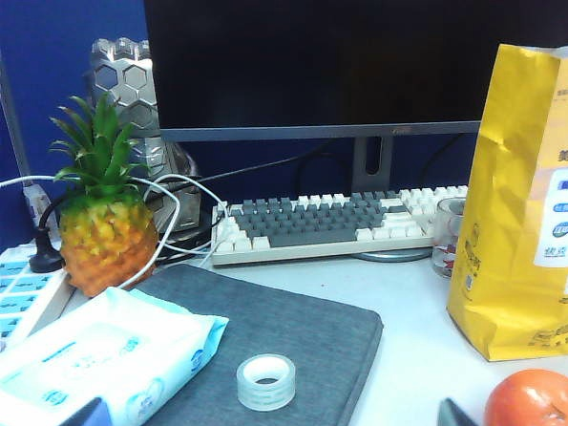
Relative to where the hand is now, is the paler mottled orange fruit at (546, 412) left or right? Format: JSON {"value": "right"}
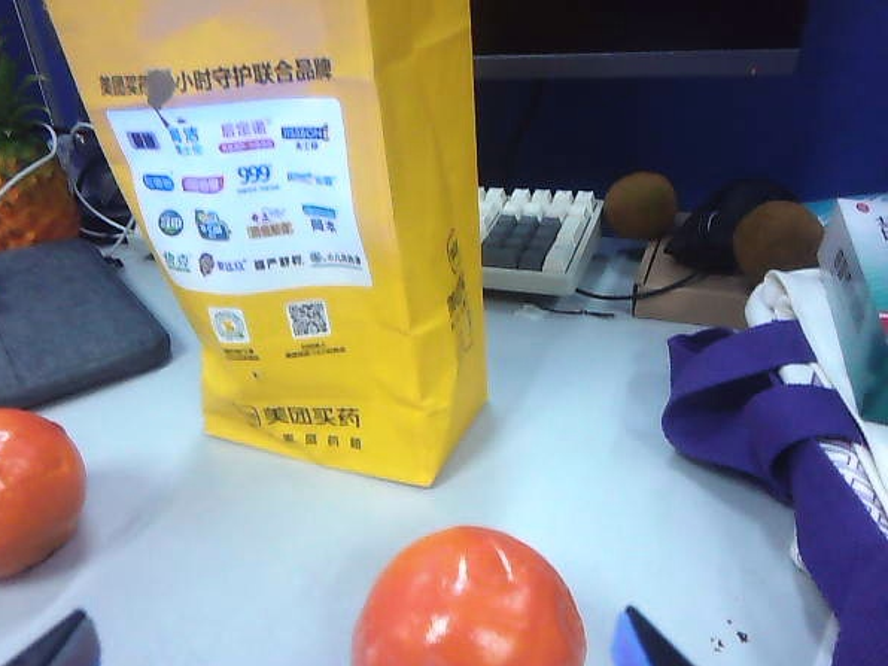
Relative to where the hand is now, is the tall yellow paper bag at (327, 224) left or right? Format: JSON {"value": "left"}
